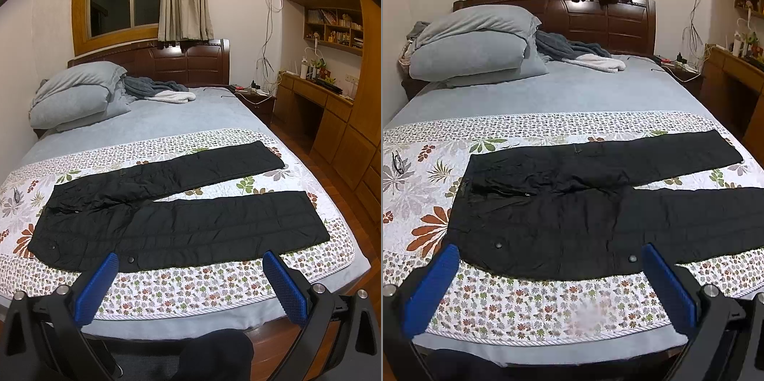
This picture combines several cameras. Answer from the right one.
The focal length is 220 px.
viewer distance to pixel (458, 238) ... 42.4 cm
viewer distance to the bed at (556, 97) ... 97.4 cm
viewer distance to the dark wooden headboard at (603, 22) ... 151.1 cm
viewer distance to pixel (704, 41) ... 169.0 cm
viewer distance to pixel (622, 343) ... 32.5 cm
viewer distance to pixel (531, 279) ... 39.7 cm
